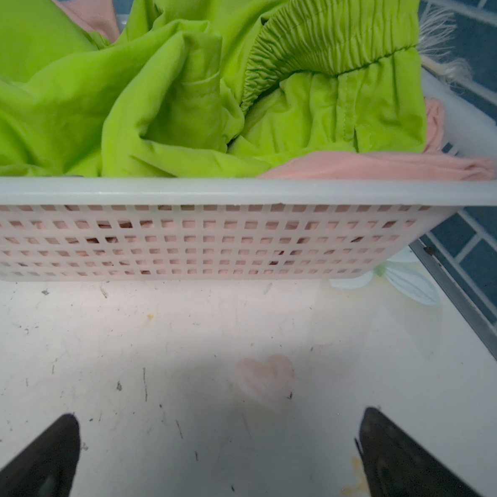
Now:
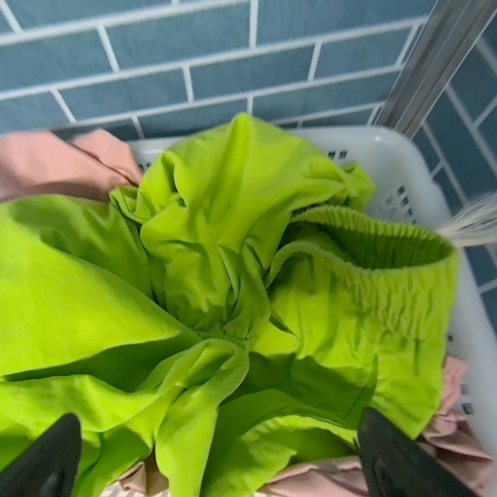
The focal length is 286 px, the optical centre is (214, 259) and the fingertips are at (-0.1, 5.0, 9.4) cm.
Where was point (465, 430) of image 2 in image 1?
[454, 155]
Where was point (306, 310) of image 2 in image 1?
[279, 127]
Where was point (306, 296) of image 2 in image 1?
[278, 114]
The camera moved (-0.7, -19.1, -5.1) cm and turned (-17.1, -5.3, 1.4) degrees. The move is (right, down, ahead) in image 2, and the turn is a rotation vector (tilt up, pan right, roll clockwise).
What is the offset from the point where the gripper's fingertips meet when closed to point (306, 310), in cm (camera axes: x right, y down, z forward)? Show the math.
In image 1: (279, 127)
Lens distortion: small
Without the rotation = (279, 127) rotated by (17.1, 5.3, -1.4) degrees = (321, -6)
Shift in y = -6 - 310 = -316 px
Pixels from centre = -6 - 259 = -265 px
Depth = (focal length * move down - pixels from centre * move ahead) / shift = (286 * (-19.1) - (-265) * (-5.1)) / (-316) = (-5462.6 - 1351.5) / (-316) = -6814.1 / (-316) = 21.6 cm
Right of the camera: about 7.0 cm
Down from the camera: about 3.6 cm
From the fingertips = (right, down, depth) - fingertips = (7.0, 3.6, 21.6) - (-0.1, 5.0, 9.4) = (7.1, -1.4, 12.2) cm
Between the fingers? no
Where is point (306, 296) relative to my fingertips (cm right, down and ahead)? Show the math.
In image 1: (278, 114)
Lens distortion: small
Without the rotation = (278, 114) rotated by (17.1, 5.3, -1.4) degrees = (320, -27)
Shift in y = -27 - 296 = -323 px
Pixels from centre = -27 - 259 = -286 px
Depth = (focal length * move down - pixels from centre * move ahead) / shift = (286 * (-19.1) - (-286) * (-5.1)) / (-323) = (-5462.6 - 1458.6) / (-323) = -6921.2 / (-323) = 21.4 cm
Right of the camera: about 6.9 cm
Down from the camera: about 2.5 cm
From the fingertips = (right, down, depth) - fingertips = (6.9, 2.5, 21.4) - (-0.1, 5.0, 9.4) = (7.0, -2.5, 12.0) cm
Between the fingers? no
